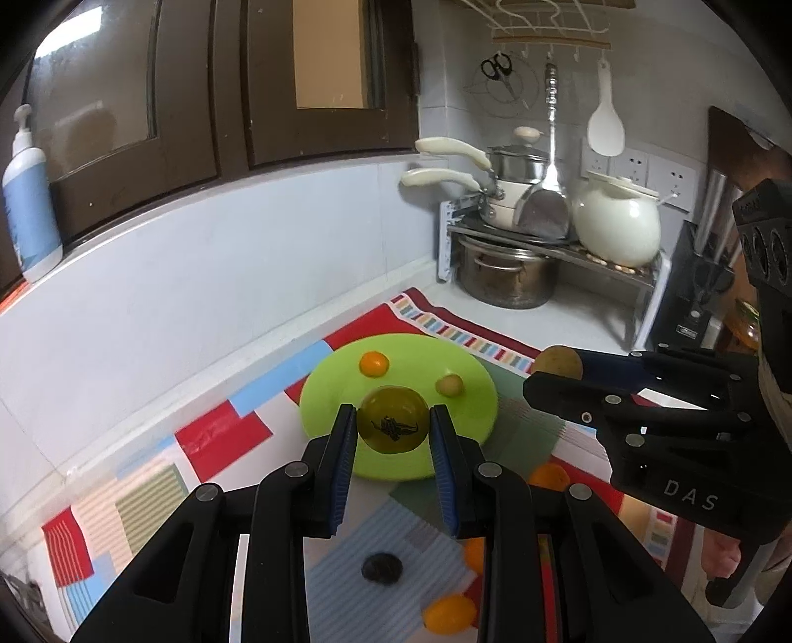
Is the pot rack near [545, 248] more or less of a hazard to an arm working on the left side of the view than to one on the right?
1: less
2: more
1
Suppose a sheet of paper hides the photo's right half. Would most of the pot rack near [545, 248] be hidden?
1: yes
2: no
1
